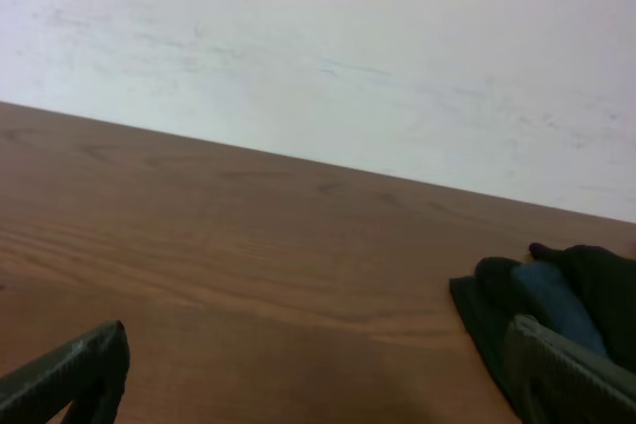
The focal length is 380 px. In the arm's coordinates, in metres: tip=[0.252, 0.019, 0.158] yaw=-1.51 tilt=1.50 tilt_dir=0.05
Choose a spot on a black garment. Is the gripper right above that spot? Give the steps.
Black garment: pixel (634, 293)
Spot straight below the gripper: below the image
Error right in the image: about 0.353 m
Error up in the image: about 0.235 m
Image right, in the arm's axes = (cos(yaw), sin(yaw)) = (cos(-1.51), sin(-1.51)) = (0.061, -0.998)
Image up, in the arm's axes = (-sin(yaw), cos(yaw)) = (0.998, 0.061)
Move = error right * image right + error up * image up = 0.353 * (0.061, -0.998) + 0.235 * (0.998, 0.061) = (0.256, -0.338) m
Goal = tip + move = (0.252, 0.019) + (0.256, -0.338) = (0.508, -0.319) m
Length of the move = sqrt(0.256^2 + (-0.338)^2) = 0.424 m
Lined up (within 0.02 m)? 0.424 >= 0.02, so no
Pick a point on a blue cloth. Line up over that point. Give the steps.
Blue cloth: pixel (540, 277)
Spot straight below the gripper: below the image
Error right in the image: about 0.264 m
Error up in the image: about 0.254 m
Image right, in the arm's axes = (cos(yaw), sin(yaw)) = (cos(-1.51), sin(-1.51)) = (0.061, -0.998)
Image up, in the arm's axes = (-sin(yaw), cos(yaw)) = (0.998, 0.061)
Move = error right * image right + error up * image up = 0.264 * (0.061, -0.998) + 0.254 * (0.998, 0.061) = (0.270, -0.248) m
Goal = tip + move = (0.252, 0.019) + (0.270, -0.248) = (0.522, -0.229) m
Length of the move = sqrt(0.270^2 + (-0.248)^2) = 0.367 m
Lined up to begin with (within 0.02 m)? 0.367 >= 0.02, so no
